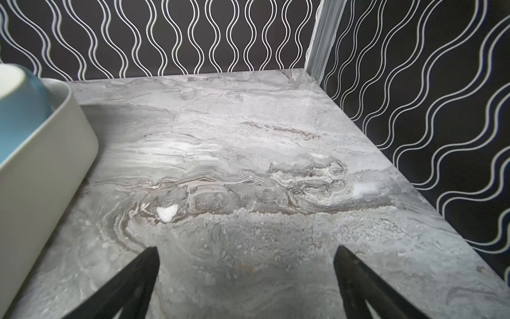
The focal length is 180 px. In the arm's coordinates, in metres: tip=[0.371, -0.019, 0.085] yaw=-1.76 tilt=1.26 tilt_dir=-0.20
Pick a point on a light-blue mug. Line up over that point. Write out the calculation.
Light-blue mug: at (36, 111)
Spot straight below the gripper: (241, 289)
Gap right in the image ≈ -0.175 m
Gap up in the image ≈ 0.100 m
Image right, in the arm's axes = (cos(yaw), sin(yaw)) = (cos(-1.76), sin(-1.76)) = (-0.188, -0.982)
Image up, in the arm's axes = (-sin(yaw), cos(yaw)) = (0.982, -0.188)
Move = gap right * image right + gap up * image up = -0.175 * (-0.188, -0.982) + 0.100 * (0.982, -0.188) = (0.131, 0.153) m
Goal = tip + move = (0.371, -0.019) + (0.131, 0.153) = (0.502, 0.134) m
Length of the move = sqrt(0.131^2 + 0.153^2) = 0.201 m
Already lined up (within 0.02 m)? 0.201 >= 0.02, so no
